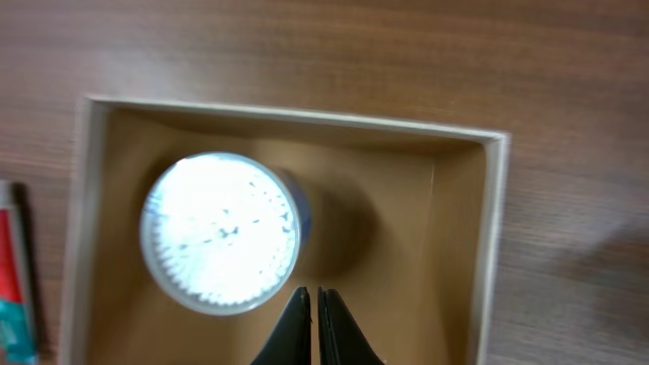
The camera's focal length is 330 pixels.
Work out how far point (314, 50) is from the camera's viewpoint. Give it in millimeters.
About 243 millimeters.
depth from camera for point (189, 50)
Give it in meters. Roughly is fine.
Its depth is about 0.25 meters.
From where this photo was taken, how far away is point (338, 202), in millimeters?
241 millimeters or so.
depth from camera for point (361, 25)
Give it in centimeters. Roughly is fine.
Depth: 24 centimeters.
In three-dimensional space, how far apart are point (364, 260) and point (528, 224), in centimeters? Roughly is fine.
Roughly 12 centimeters in a straight line.
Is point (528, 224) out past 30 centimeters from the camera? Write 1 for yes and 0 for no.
0
